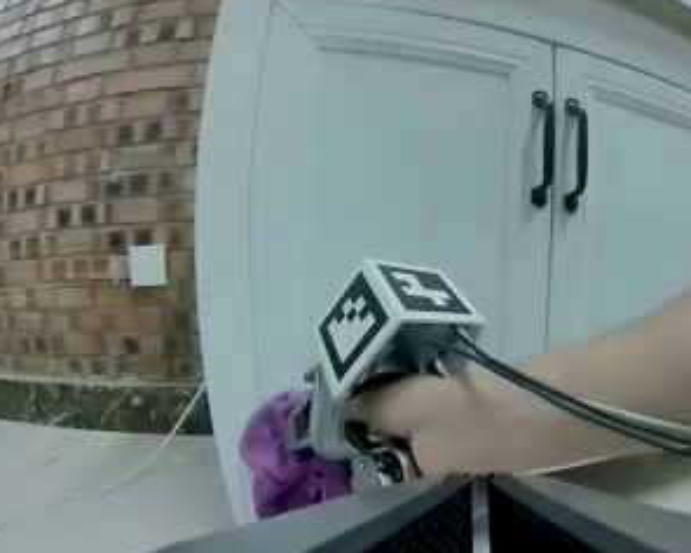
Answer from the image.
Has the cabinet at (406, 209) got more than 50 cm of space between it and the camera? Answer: no
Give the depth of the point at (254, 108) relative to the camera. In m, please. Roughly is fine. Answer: 0.32 m from the camera.
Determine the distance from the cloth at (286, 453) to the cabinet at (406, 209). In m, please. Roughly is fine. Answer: Somewhere around 0.24 m.
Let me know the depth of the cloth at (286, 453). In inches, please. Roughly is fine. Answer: The camera is 11 in from the cloth at (286, 453).
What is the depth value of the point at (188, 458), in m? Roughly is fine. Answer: Close to 0.73 m.
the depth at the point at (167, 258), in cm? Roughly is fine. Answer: Estimated at 82 cm.
